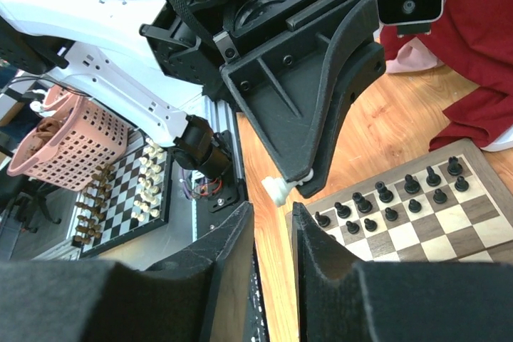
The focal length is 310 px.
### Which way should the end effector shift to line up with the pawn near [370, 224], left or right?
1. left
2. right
2

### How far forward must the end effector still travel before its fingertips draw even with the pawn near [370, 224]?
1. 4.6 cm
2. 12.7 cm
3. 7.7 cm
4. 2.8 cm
2

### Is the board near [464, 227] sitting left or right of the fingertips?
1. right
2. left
1

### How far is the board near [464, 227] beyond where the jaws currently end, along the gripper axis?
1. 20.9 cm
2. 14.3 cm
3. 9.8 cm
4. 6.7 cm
3

